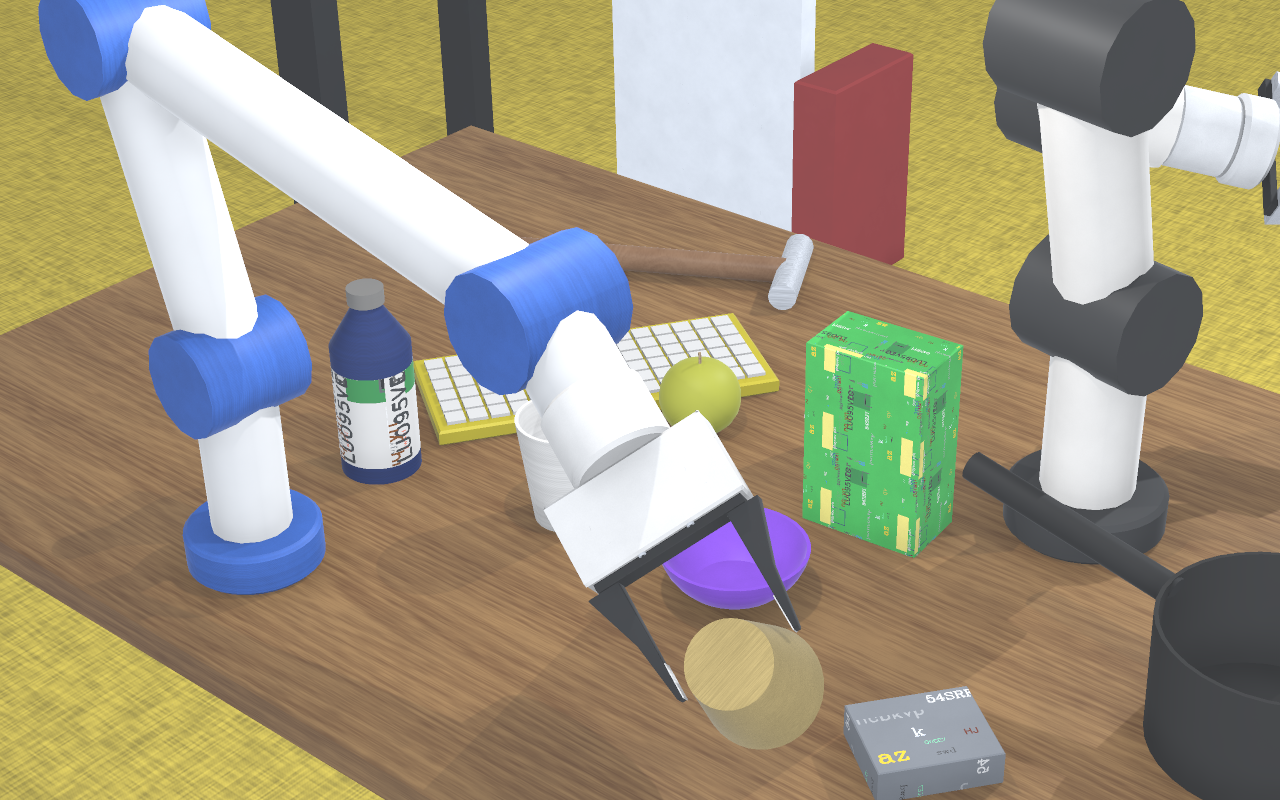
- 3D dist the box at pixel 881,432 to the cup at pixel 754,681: 0.44 m
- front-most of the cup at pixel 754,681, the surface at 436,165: the cup at pixel 754,681
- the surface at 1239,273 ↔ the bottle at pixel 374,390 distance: 2.32 m
